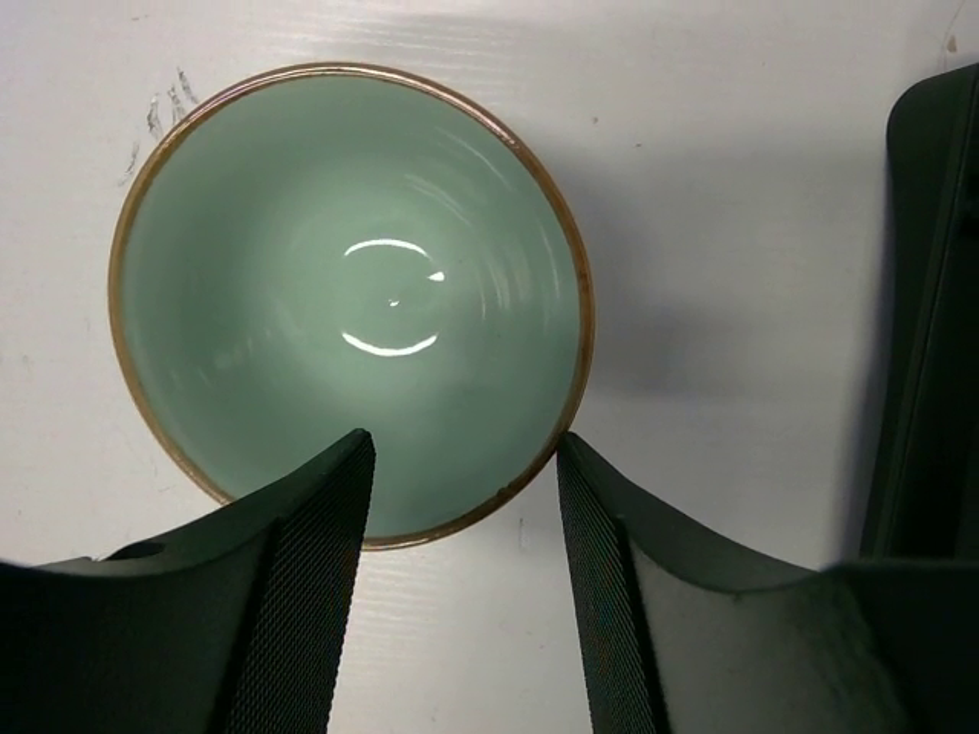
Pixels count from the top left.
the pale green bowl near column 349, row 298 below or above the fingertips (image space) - above
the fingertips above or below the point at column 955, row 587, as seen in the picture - above
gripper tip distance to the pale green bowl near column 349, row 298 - 6.5 centimeters
